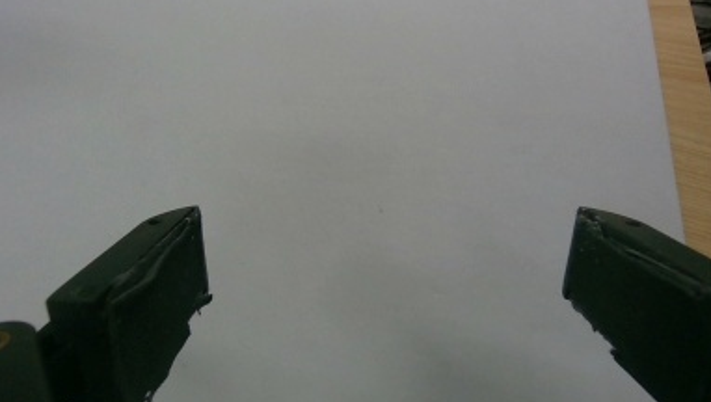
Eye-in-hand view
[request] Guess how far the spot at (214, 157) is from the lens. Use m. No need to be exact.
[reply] about 0.18 m
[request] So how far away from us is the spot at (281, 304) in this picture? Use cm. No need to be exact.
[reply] about 14 cm
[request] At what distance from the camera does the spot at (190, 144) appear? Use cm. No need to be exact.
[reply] about 18 cm
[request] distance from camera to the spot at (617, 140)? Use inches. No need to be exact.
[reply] about 7 in
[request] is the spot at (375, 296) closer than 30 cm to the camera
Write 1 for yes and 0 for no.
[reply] 1
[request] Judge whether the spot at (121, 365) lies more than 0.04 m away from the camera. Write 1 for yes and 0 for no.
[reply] 1
